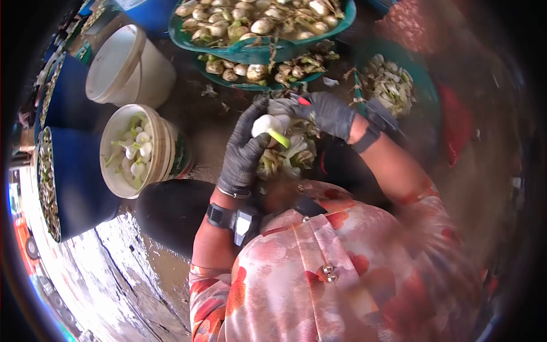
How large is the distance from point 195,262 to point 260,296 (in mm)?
174

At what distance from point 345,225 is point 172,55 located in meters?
1.011

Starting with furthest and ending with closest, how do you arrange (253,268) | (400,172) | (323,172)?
(323,172) → (400,172) → (253,268)

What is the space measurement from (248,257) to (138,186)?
480mm

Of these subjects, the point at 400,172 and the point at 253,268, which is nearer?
the point at 253,268

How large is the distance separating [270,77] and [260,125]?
1.080 feet

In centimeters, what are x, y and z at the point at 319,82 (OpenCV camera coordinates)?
(20.5, -41.7, 70.3)

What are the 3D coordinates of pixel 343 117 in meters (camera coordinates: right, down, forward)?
(0.110, -0.092, 0.257)

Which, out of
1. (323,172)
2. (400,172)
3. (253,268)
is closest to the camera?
(253,268)

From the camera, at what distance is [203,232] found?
287 mm

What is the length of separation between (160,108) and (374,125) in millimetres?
882

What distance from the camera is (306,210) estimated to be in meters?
0.285

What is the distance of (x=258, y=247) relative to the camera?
0.729ft

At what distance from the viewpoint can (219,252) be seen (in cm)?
27.6

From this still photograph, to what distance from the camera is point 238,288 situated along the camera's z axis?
0.621 ft

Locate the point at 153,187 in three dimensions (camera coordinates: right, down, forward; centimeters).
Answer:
(-26.6, 2.9, 31.6)

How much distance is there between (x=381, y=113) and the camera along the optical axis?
0.830ft

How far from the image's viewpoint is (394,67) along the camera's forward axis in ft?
1.909

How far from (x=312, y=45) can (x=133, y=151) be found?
0.662 metres

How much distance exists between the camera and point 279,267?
0.187m

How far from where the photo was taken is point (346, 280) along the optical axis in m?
0.143

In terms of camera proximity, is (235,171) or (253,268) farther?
(235,171)
